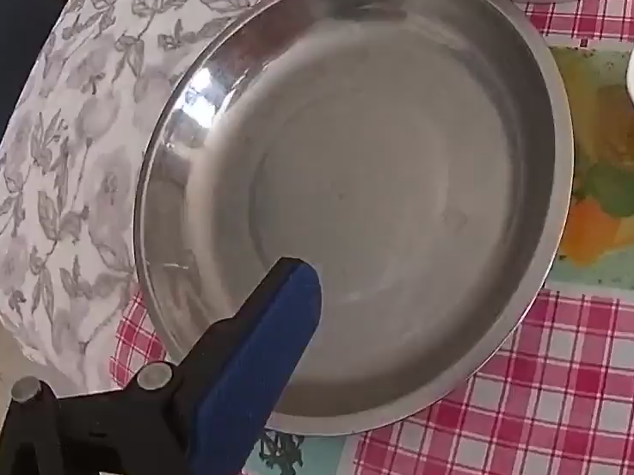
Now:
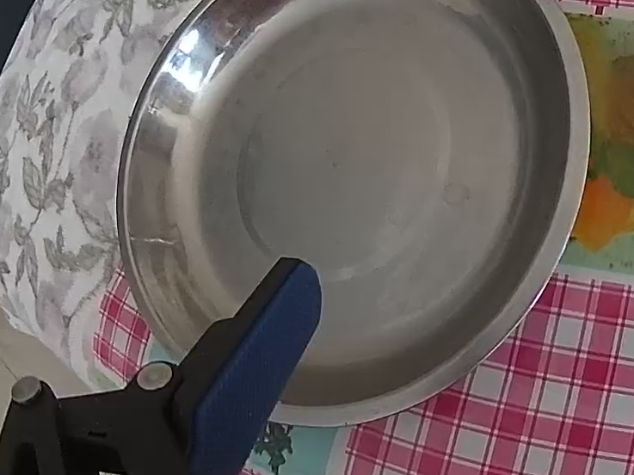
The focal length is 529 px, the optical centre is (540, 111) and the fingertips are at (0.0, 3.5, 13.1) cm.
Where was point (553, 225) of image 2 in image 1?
[541, 242]
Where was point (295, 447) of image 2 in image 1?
[305, 459]
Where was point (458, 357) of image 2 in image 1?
[455, 367]
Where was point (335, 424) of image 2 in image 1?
[340, 433]
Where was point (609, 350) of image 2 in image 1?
[600, 360]
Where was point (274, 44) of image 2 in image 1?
[281, 83]
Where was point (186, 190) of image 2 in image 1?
[200, 220]
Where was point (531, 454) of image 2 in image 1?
[529, 461]
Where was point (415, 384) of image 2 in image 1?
[415, 393]
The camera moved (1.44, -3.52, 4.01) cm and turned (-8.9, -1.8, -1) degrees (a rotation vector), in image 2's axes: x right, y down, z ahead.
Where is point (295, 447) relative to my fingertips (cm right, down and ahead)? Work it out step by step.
Same point in image 1: (305, 459)
Lens distortion: too large to triangulate
Depth by eye ≈ 16.9 cm
Right of the camera ≈ -10.1 cm
Down from the camera ≈ 13.8 cm
Offset = (right, down, depth) - fingertips = (-10.1, 13.8, 16.9) - (0.0, 3.5, 13.1) = (-10.1, 10.3, 3.8) cm
Between the fingers? no
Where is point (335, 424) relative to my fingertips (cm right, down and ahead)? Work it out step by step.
Same point in image 1: (340, 433)
Lens distortion: too large to triangulate
Depth by eye ≈ 15.0 cm
Right of the camera ≈ -7.1 cm
Down from the camera ≈ 10.8 cm
Offset = (right, down, depth) - fingertips = (-7.1, 10.8, 15.0) - (0.0, 3.5, 13.1) = (-7.1, 7.3, 1.9) cm
Between the fingers? no
